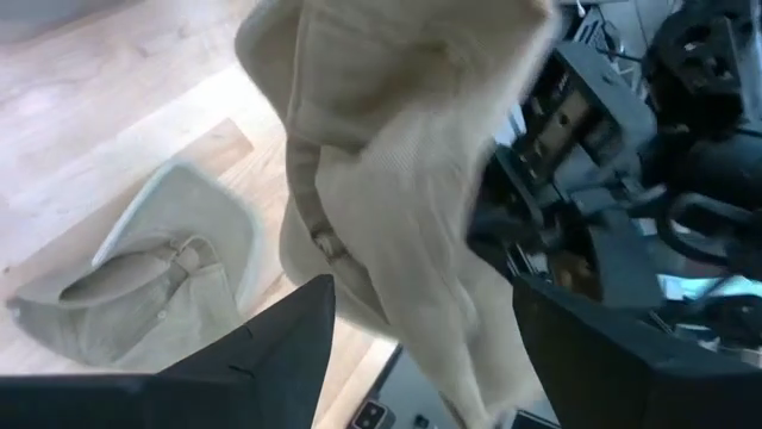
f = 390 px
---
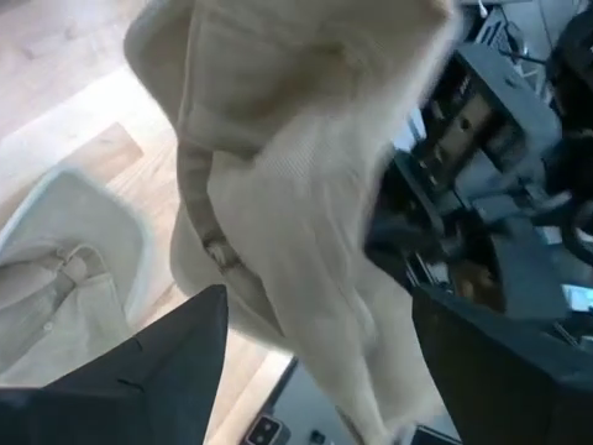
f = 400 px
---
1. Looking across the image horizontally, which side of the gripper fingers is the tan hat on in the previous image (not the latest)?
left
